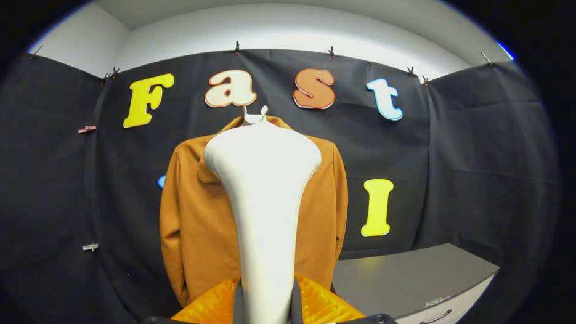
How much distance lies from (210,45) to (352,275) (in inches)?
51.34

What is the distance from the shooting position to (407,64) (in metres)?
1.011

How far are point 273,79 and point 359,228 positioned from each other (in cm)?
88.5

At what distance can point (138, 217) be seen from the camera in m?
0.681

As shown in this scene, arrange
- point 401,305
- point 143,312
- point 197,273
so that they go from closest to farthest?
point 401,305, point 197,273, point 143,312

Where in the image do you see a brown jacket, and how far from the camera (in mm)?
(198, 226), 373 mm

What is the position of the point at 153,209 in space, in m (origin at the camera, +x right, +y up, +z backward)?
(-0.574, -0.214, -0.698)

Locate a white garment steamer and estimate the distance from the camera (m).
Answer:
(265, 207), 0.111 m

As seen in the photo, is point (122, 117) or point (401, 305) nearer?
point (401, 305)

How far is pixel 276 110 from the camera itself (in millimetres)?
851

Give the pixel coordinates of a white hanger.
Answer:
(252,117)

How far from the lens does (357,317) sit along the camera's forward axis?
6.6 cm

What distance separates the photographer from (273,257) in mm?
101

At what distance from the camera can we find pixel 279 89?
871mm

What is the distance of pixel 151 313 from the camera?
2.026 ft

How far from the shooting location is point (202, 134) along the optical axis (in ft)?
2.581

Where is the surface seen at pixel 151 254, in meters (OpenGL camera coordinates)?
(-0.626, -0.465, -0.670)

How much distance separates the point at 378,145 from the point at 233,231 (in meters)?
0.783

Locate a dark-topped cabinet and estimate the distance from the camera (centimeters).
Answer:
[406, 278], 35.4 centimeters

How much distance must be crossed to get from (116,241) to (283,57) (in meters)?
1.339

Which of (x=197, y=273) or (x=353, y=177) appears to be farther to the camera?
(x=353, y=177)
